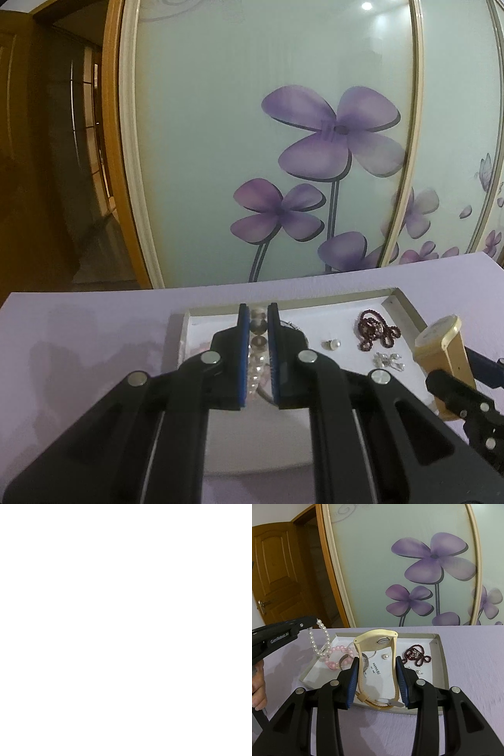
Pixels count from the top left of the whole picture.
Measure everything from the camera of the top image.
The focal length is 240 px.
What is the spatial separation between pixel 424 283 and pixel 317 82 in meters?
0.52

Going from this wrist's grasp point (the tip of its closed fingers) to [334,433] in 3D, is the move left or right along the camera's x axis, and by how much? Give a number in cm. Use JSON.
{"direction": "right", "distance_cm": 1.7}

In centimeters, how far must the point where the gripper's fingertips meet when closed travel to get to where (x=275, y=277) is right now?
67.3

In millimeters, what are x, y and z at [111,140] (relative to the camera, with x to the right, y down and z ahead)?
(-341, -268, 456)

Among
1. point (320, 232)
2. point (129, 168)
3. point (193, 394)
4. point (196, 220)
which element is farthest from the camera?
point (320, 232)

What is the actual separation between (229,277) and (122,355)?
1.767ft

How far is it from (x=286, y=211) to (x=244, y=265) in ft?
0.72

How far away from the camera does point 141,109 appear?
45.3 centimetres

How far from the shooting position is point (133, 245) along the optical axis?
0.62 meters

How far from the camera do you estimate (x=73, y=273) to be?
4.937 feet

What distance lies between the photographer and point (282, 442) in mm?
164

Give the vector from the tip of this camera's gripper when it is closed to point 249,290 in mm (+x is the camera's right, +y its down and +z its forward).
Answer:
(-7, 19, 214)

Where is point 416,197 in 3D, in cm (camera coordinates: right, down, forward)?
(62.5, -21.1, 73.3)

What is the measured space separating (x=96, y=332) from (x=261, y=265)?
22.02 inches

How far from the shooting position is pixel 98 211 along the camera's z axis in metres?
2.12

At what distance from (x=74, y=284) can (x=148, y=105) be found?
5.266ft

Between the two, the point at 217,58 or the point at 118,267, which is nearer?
the point at 217,58

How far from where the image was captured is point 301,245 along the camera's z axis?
73.9 cm

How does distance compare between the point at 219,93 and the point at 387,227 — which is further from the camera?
the point at 387,227

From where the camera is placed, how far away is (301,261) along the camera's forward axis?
0.77 meters

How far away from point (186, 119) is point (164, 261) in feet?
1.37

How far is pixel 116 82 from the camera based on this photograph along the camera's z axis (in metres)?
0.39

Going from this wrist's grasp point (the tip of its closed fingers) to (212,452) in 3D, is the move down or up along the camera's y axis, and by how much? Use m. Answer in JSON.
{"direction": "down", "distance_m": 0.143}

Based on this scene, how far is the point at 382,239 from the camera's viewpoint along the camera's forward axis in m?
0.78

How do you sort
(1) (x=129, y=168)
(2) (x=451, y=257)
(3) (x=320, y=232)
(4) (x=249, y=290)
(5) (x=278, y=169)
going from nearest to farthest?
(4) (x=249, y=290) < (2) (x=451, y=257) < (1) (x=129, y=168) < (5) (x=278, y=169) < (3) (x=320, y=232)

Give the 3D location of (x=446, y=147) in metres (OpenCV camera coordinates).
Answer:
(0.751, -0.409, 0.620)

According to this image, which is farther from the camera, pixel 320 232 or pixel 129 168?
pixel 320 232
